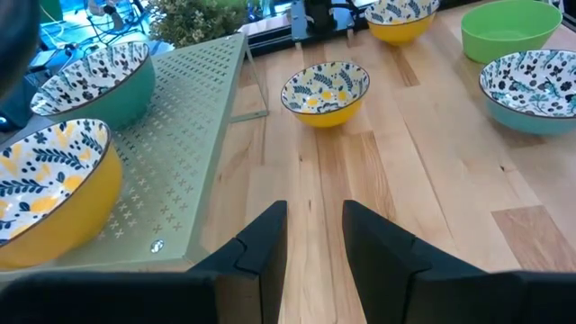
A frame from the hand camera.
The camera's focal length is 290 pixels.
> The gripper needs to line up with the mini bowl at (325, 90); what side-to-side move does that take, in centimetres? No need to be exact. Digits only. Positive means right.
+4
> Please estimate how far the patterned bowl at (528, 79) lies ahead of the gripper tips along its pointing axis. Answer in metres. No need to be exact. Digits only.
0.27
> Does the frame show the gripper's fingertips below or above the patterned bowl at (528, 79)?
below
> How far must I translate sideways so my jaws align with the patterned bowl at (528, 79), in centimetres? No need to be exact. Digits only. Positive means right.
+28
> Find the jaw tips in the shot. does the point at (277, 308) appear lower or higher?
lower
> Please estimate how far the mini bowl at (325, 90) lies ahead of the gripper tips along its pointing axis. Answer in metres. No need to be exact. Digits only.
0.37
